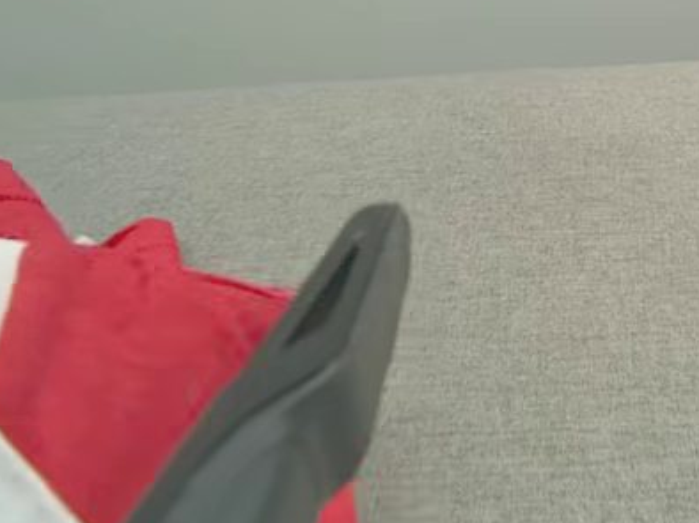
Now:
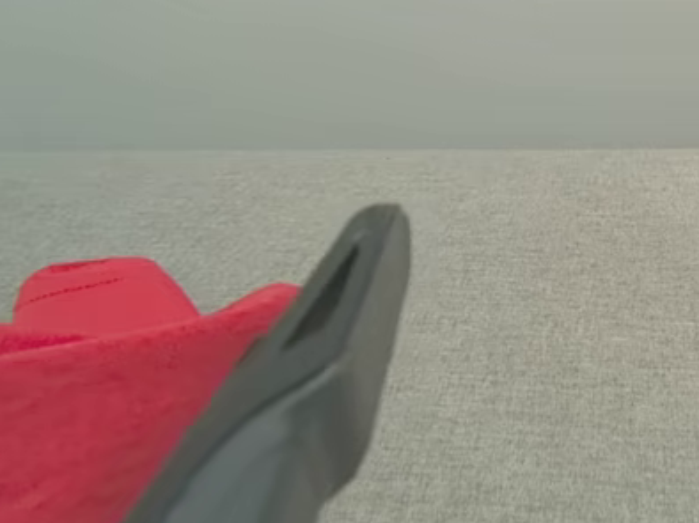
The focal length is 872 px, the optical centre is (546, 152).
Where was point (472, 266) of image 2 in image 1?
[352, 191]
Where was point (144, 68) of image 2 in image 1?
[20, 21]
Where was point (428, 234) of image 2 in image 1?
[307, 163]
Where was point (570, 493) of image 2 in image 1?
[444, 403]
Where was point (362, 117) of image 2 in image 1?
[257, 60]
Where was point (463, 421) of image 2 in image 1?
hidden
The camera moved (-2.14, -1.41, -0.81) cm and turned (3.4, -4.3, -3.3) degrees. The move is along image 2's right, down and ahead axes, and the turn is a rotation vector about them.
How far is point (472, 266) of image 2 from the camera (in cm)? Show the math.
Match in image 1: (352, 191)
Lens distortion: small
Without the rotation = (352, 191) rotated by (-3.4, 4.3, 3.3) degrees = (416, 233)
Parallax in x = 416 − 472 = -56 px
Pixels from centre = 416 − 546 = -130 px
Depth = (focal length × move right − pixels from centre × move ahead) ÷ parallax = (872 × (-2.14) − (-130) × (-0.81)) ÷ (-56) = (-1866.08 − 105.3) ÷ (-56) = -1971.38 ÷ (-56) = 35.2 cm
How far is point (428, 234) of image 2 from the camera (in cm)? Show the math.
Match in image 1: (307, 163)
Lens distortion: small
Without the rotation = (307, 163) rotated by (-3.4, 4.3, 3.3) degrees = (374, 202)
Parallax in x = 374 − 428 = -54 px
Pixels from centre = 374 − 546 = -172 px
Depth = (focal length × move right − pixels from centre × move ahead) ÷ parallax = (872 × (-2.14) − (-172) × (-0.81)) ÷ (-54) = (-1866.08 − 139.32) ÷ (-54) = -2005.4 ÷ (-54) = 37.1 cm
